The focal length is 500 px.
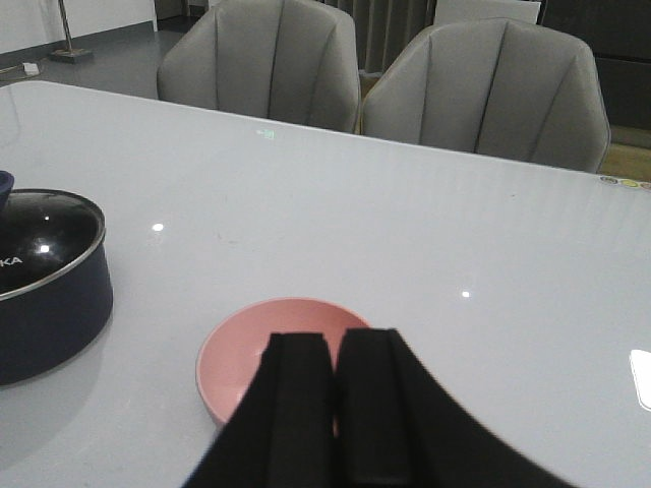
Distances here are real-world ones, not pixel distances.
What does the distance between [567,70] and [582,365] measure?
0.717 m

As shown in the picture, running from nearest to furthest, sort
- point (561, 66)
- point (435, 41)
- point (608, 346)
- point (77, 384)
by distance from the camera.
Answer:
point (77, 384)
point (608, 346)
point (561, 66)
point (435, 41)

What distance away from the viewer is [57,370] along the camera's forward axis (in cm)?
40.6

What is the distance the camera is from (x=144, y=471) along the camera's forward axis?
340 millimetres

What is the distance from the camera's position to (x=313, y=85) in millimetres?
1134

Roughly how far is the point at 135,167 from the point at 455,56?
68.8cm

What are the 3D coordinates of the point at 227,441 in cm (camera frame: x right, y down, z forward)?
(-1.4, 3.2, 7.7)

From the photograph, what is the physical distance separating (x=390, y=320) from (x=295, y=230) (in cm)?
18.5

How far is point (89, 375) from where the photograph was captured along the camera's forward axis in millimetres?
404

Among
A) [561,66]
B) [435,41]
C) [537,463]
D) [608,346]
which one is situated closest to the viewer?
[537,463]

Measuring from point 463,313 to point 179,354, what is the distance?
0.884ft

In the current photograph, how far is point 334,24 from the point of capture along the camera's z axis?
3.633 ft

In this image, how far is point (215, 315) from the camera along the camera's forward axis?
47.1 cm

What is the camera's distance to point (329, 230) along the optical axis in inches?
24.12

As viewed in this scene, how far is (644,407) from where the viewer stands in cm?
40.7

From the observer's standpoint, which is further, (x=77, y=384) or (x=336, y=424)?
(x=77, y=384)

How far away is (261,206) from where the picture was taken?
65.6 cm

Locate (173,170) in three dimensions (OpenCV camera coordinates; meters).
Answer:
(-0.218, -0.091, 0.735)

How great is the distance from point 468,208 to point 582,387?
11.97 inches

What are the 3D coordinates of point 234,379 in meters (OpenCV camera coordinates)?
(-0.065, 0.109, 0.372)

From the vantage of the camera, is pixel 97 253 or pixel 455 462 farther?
pixel 97 253

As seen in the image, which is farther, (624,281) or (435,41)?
(435,41)

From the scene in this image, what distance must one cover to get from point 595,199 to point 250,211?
1.589 ft
